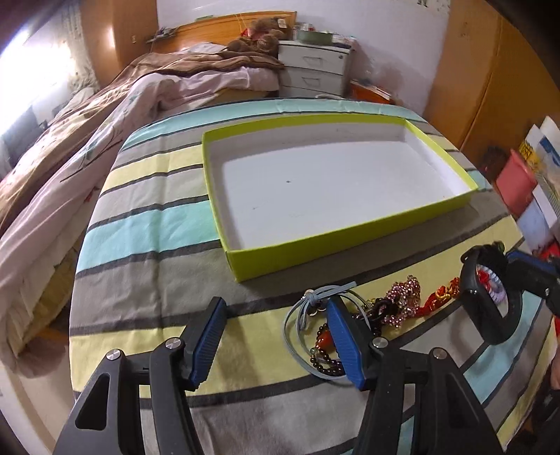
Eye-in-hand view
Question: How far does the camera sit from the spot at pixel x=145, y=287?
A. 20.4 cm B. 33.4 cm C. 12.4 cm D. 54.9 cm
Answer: C.

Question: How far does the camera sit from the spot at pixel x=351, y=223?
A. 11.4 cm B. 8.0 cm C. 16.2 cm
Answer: C.

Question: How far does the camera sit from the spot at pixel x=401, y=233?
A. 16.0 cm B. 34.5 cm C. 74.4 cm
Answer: A.

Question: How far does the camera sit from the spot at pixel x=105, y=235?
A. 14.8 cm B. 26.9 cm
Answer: A.

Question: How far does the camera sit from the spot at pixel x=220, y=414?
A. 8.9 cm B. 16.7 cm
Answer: A.

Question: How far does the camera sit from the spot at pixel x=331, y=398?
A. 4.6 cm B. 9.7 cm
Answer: B.

